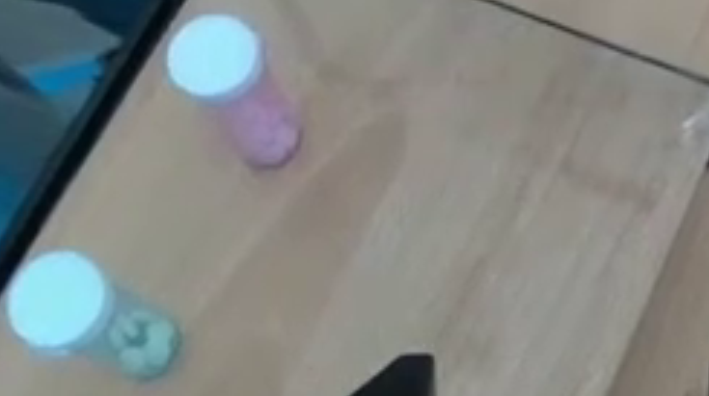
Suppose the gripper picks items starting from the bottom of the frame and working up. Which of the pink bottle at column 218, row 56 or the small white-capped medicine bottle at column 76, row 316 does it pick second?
The pink bottle
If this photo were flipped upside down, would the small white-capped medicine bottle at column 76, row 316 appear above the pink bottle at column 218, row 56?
Yes
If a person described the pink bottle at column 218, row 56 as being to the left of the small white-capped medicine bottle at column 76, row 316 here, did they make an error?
Yes
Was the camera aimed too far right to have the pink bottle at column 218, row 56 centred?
Yes
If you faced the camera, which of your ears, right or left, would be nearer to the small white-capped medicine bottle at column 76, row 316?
Right
